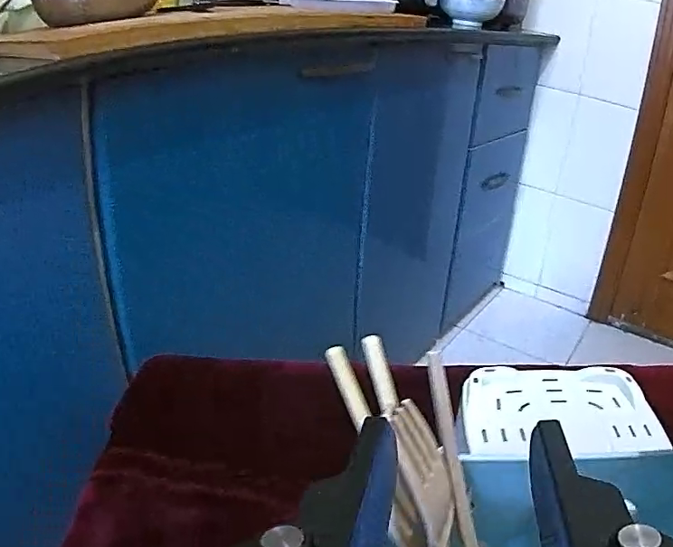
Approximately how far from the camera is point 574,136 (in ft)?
4.598

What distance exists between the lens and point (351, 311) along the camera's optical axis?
3.289 ft

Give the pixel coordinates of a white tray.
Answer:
(554,407)

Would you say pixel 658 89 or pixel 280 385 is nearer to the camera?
pixel 280 385

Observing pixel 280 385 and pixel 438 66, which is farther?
pixel 438 66

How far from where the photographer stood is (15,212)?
17.56 inches

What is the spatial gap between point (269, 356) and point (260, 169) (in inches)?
11.52

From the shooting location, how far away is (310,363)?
0.457 metres

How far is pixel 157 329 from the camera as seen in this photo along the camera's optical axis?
63.7 centimetres

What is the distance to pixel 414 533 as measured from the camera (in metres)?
0.156

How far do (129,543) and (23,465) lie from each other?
31.5 centimetres

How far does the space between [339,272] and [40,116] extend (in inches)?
22.96

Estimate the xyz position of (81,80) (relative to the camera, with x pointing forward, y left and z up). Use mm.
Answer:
(456, 244, 174)

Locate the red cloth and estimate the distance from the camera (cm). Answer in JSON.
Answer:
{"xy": [184, 488], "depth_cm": 33.5}

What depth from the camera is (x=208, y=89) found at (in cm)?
58.2

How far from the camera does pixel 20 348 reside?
1.596 ft

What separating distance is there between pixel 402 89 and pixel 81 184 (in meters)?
0.571

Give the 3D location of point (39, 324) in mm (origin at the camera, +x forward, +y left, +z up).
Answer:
(500, 302, -46)

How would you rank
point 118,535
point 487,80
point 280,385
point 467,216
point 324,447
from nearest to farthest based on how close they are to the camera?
1. point 118,535
2. point 324,447
3. point 280,385
4. point 487,80
5. point 467,216
